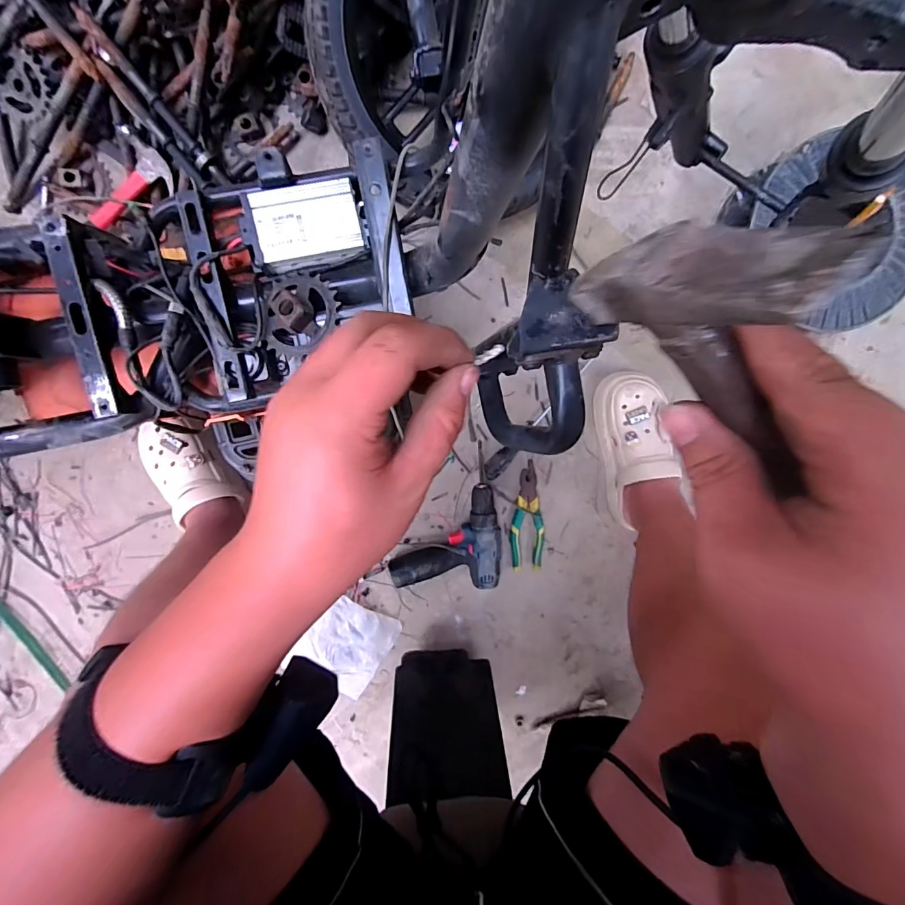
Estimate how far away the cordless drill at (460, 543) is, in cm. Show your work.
Edges: (487, 466), (395, 587)
True size across the view ≈ 25.9 cm
Apparent size = √((487 - 395)² + (587 - 466)²) = 152 px
Focal length ≈ 440 px
Distance = focal length · true size / apparent size = 440 · 25.9 / 152 = 75.0 cm
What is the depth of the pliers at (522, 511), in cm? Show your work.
Edges: (532, 460), (532, 564)
True size across the view ≈ 18.2 cm
Apparent size = 564 - 460 = 104 px
Distance = focal length · true size / apparent size = 440 · 18.2 / 104 = 77.0 cm
